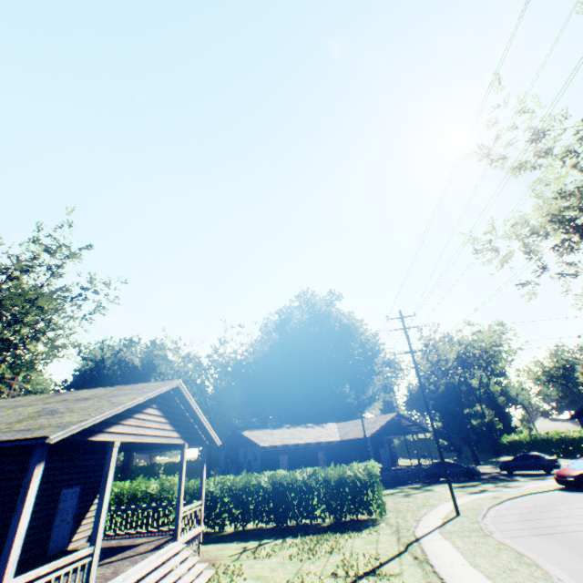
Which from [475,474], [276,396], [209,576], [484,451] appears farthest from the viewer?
[484,451]

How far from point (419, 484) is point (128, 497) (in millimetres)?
25028

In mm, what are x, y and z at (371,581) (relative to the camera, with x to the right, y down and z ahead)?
(2493, 9074, 9117)

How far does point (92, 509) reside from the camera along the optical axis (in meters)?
13.7

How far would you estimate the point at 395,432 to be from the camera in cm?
3294

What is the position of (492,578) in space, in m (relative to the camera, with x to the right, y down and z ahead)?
(5.74, 8.21, 8.33)

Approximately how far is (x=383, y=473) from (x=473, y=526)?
17.8 m

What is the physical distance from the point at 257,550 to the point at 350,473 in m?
6.52

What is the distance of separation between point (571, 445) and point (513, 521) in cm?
3645

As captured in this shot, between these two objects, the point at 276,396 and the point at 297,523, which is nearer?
the point at 297,523

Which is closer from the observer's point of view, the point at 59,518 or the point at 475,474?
the point at 59,518

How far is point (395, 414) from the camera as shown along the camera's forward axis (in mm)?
33344

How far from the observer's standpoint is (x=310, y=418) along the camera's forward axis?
4588 centimetres

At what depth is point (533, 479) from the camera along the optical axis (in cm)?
2441

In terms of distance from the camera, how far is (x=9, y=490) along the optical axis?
10.2 metres

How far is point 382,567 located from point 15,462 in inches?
533

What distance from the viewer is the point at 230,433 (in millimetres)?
33469

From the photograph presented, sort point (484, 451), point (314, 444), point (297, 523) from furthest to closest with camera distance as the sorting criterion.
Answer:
1. point (484, 451)
2. point (314, 444)
3. point (297, 523)

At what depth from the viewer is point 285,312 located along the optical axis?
67.0 meters

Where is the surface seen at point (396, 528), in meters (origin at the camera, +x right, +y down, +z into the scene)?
(5.04, 11.37, 13.96)

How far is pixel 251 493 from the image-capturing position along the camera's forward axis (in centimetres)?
1728

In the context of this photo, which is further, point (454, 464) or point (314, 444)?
point (314, 444)

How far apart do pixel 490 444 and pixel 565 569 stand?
60156 millimetres
